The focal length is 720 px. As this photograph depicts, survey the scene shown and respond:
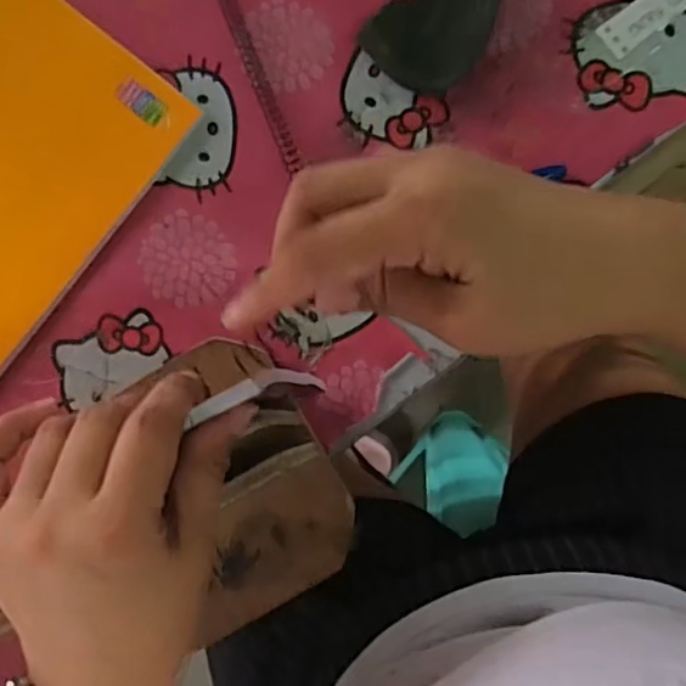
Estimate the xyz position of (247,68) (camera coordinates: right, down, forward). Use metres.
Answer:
(-0.064, -0.182, 0.486)

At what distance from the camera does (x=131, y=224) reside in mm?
487

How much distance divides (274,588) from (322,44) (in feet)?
1.17

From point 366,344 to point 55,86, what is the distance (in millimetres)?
273

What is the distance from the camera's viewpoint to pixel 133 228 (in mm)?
487

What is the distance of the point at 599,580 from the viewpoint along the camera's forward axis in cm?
36.5

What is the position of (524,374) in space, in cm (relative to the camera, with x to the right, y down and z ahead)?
(16.4, 2.8, 64.9)

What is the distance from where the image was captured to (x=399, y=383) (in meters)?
0.46

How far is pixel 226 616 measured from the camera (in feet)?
1.50

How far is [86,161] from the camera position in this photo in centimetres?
48.7

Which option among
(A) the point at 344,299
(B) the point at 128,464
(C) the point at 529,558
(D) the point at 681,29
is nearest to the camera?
(B) the point at 128,464

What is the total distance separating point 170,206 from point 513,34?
9.76 inches

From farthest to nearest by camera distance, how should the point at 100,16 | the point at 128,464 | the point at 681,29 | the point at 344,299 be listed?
the point at 100,16 → the point at 681,29 → the point at 344,299 → the point at 128,464

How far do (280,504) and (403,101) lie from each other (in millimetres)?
271

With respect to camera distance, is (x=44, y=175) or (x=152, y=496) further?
(x=44, y=175)

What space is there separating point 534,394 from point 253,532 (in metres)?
0.29

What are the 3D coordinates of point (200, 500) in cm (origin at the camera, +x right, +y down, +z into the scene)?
(-5.2, 5.8, 26.2)

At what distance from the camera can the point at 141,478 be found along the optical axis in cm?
23.7

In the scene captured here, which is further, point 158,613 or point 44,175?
point 44,175

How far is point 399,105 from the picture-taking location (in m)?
0.47

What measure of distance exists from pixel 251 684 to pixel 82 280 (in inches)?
11.52

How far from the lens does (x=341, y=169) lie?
24.5cm

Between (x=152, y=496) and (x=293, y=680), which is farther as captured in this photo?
(x=293, y=680)
